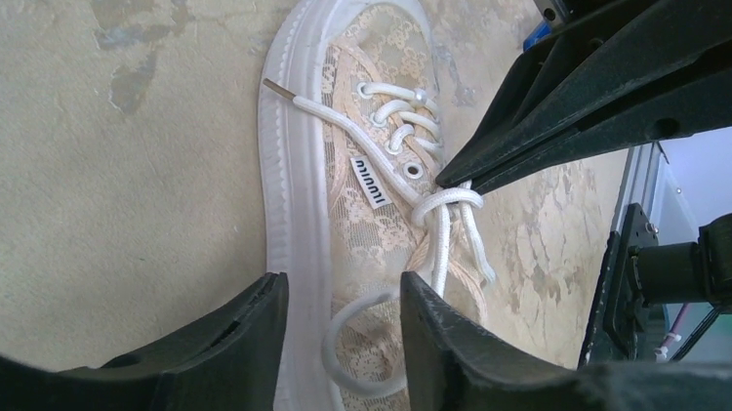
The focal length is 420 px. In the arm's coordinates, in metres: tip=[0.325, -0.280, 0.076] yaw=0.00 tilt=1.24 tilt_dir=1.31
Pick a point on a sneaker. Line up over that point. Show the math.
Sneaker: at (365, 224)
Spot straight below the gripper: (301, 290)
Error right in the picture ≈ 0.016 m
Error up in the picture ≈ 0.026 m
Picture right, in the arm's axes = (cos(yaw), sin(yaw)) = (cos(0.00), sin(0.00)) = (1.000, 0.000)
Picture up, in the arm's axes = (-sin(yaw), cos(yaw)) = (0.000, 1.000)
Move = error right × picture right + error up × picture up = 0.016 × (1.000, 0.000) + 0.026 × (0.000, 1.000) = (0.016, 0.026) m
Goal = tip + move = (0.325, -0.280) + (0.016, 0.026) = (0.341, -0.254) m
Distance to move = √(0.016² + 0.026²) = 0.031 m
Lined up already (within 0.02 m)? 0.031 ≥ 0.02, so no
